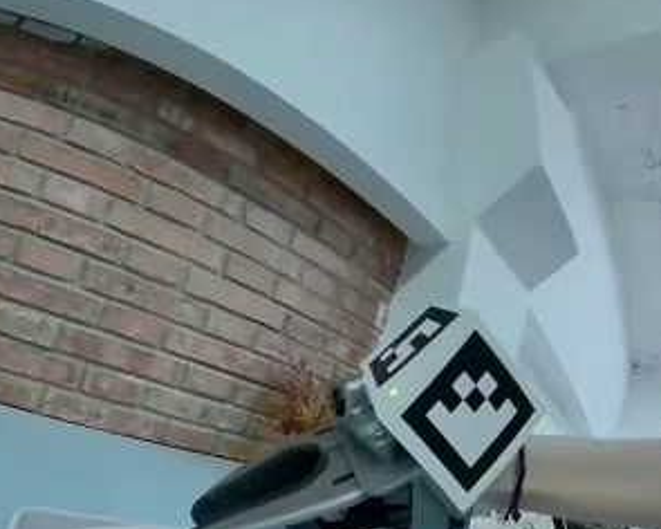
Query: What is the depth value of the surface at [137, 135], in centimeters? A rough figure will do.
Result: ~57 cm
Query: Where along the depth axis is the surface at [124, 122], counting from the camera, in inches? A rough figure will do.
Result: ~22 in
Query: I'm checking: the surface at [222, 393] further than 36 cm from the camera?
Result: Yes
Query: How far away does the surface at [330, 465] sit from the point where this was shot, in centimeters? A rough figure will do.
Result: ~17 cm
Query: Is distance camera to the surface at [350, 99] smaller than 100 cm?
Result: Yes
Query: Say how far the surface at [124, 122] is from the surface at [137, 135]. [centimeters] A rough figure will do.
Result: ~4 cm
